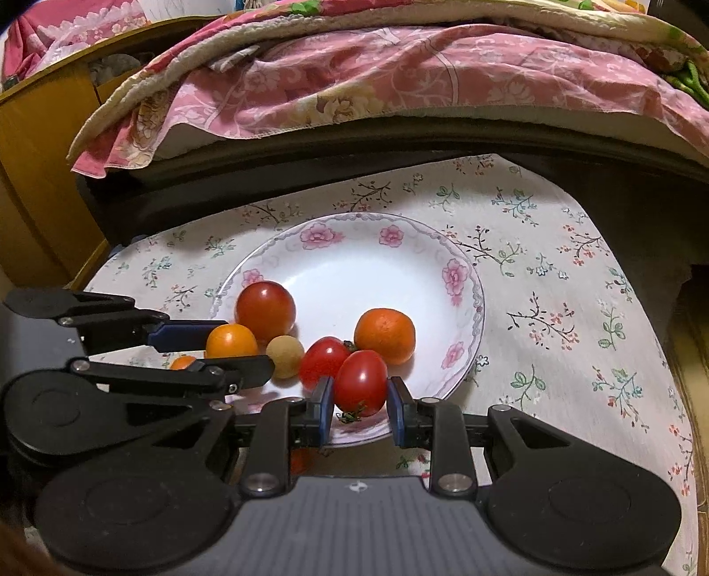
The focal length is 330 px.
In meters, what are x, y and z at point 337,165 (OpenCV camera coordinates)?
(-0.022, -0.142, 0.307)

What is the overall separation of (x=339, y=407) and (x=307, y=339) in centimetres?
8.7

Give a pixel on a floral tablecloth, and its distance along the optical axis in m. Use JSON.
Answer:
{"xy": [554, 275], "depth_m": 0.227}

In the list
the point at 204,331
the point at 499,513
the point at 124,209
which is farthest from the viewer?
the point at 124,209

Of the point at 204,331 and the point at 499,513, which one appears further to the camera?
the point at 204,331

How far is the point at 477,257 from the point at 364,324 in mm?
126

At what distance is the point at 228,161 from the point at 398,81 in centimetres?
19.9

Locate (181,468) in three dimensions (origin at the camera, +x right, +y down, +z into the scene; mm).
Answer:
(-36, 32, 54)

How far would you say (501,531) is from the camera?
1.57 inches

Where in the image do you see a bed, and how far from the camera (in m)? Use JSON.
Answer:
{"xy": [399, 133], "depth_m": 0.289}

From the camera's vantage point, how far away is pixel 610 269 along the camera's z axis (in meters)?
0.22

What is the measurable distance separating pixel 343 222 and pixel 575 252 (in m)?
0.20

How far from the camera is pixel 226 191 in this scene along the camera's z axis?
33.1 cm

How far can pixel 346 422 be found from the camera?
0.15 m

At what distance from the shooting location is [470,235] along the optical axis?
268mm

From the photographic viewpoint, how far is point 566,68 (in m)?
0.21

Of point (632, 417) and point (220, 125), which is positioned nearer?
point (632, 417)

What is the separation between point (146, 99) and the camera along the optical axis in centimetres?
26.7

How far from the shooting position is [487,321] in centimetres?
21.5
